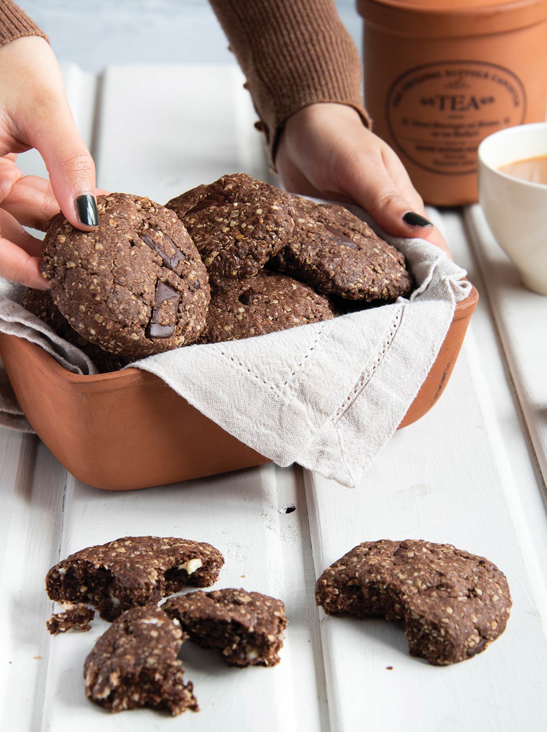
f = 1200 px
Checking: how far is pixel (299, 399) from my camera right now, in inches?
23.2 in.
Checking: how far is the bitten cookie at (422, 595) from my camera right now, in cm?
53.8 cm.
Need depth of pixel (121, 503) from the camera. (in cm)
61.6 cm.
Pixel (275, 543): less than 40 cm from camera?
No.
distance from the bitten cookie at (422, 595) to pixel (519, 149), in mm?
370 mm.
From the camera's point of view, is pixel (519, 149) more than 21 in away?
Yes.
